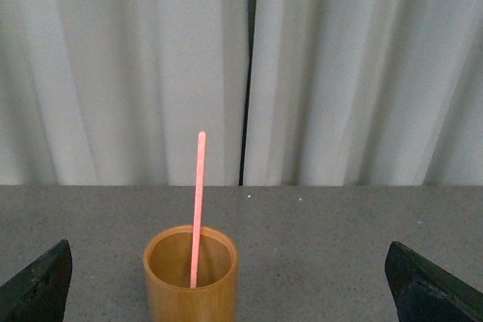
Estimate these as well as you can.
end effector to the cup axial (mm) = 128
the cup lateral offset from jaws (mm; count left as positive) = 6
